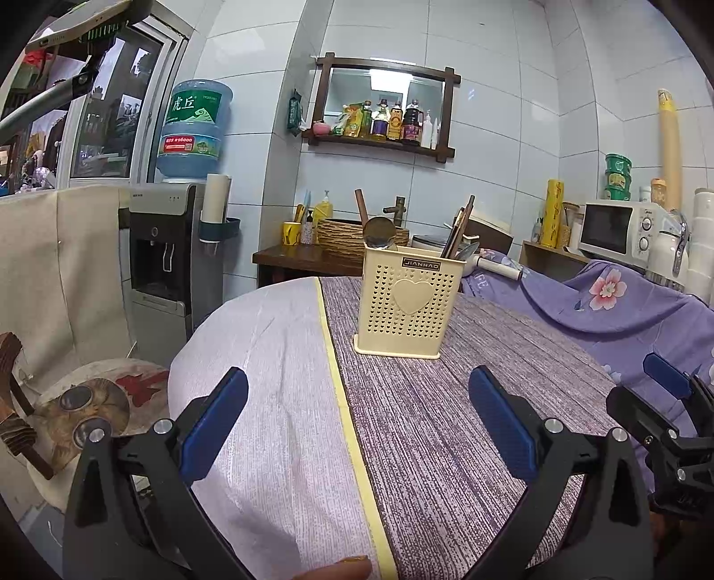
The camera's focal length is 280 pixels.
> How broad is the metal spoon @ (x=380, y=232)?
[A] 7 centimeters
[B] 5 centimeters
[C] 10 centimeters
[D] 3 centimeters
B
